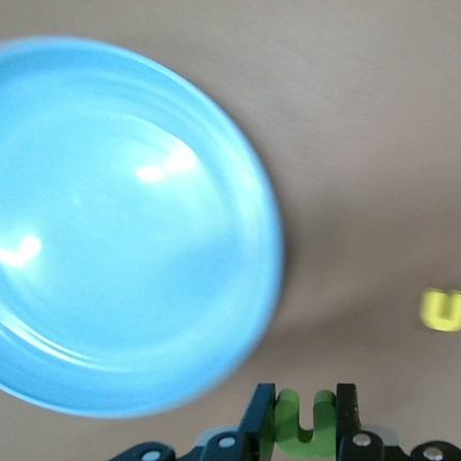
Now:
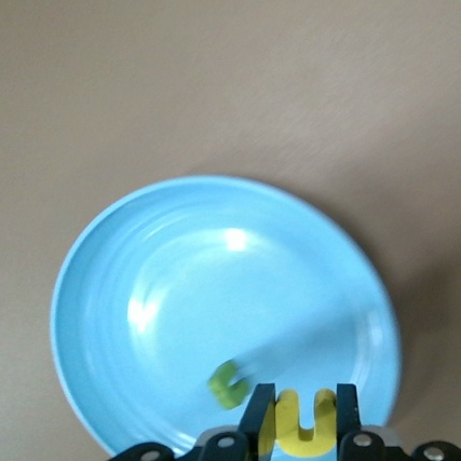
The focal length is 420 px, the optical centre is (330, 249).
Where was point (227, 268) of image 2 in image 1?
[114, 166]
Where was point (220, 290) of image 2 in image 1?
[103, 190]
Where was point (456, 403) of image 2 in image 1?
[331, 339]
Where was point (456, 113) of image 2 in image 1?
[366, 50]
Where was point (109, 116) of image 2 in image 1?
out of view
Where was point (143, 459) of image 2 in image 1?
on the gripper
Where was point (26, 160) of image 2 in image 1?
out of view
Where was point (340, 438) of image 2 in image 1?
on the gripper
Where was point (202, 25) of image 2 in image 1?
out of view
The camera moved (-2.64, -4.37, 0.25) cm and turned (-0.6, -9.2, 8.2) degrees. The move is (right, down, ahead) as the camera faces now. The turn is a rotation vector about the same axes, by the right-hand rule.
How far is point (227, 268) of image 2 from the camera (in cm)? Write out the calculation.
In image 1: (114, 166)
Lens distortion: small
Without the rotation = (114, 166) rotated by (0.6, 9.2, -8.2) degrees = (184, 192)
Disparity in y = 192 - 268 = -76 px
Pixels from centre = 192 - 249 = -57 px
Depth = (focal length · move down - pixels from centre · move ahead) / disparity = (420 · (-4.37) - (-57) · 0.25) / (-76) = (-1835.4 - (-14.25)) / (-76) = -1821.15 / (-76) = 24.0 cm
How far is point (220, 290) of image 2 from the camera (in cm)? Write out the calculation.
In image 1: (103, 190)
Lens distortion: small
Without the rotation = (103, 190) rotated by (0.6, 9.2, -8.2) degrees = (178, 216)
Disparity in y = 216 - 290 = -74 px
Pixels from centre = 216 - 249 = -33 px
Depth = (focal length · move down - pixels from centre · move ahead) / disparity = (420 · (-4.37) - (-33) · 0.25) / (-74) = (-1835.4 - (-8.25)) / (-74) = -1827.15 / (-74) = 24.7 cm
